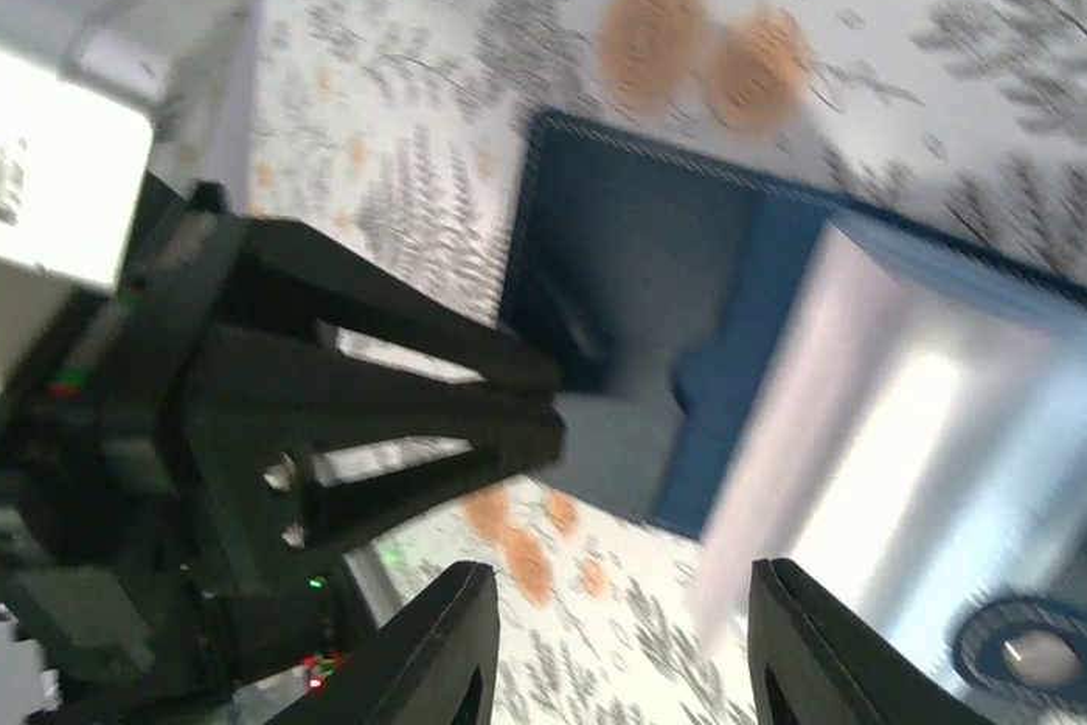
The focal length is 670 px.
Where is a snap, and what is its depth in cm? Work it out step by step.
Pixel: (1044, 657)
Edge pixels: (1011, 673), (1070, 647)
Size in pixels = sqrt((1070 - 1011)**2 + (673 - 647)**2) = 64 px
True size ~ 1.2 cm
Depth = focal length * true size / size in pixels = 670 * 1.2 / 64 = 12.6 cm
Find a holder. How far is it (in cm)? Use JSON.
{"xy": [640, 275], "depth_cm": 17.2}
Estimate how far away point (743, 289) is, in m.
0.161
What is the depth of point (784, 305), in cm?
15.7
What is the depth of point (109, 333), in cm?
12.3
